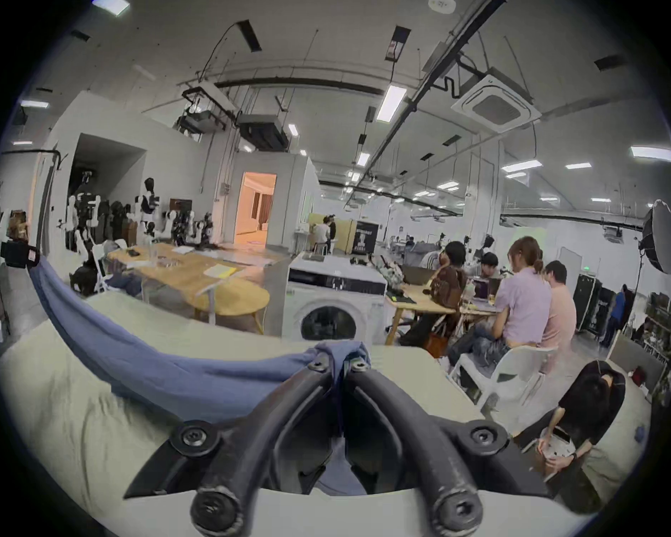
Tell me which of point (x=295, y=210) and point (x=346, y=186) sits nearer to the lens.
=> point (x=295, y=210)
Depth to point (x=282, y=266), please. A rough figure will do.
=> 443 centimeters
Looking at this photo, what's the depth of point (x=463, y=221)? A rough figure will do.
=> 560 centimeters
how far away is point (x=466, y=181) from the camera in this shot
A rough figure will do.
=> 569 centimeters
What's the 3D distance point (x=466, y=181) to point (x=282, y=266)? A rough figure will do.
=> 658 centimeters
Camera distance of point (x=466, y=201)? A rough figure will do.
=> 544 centimeters
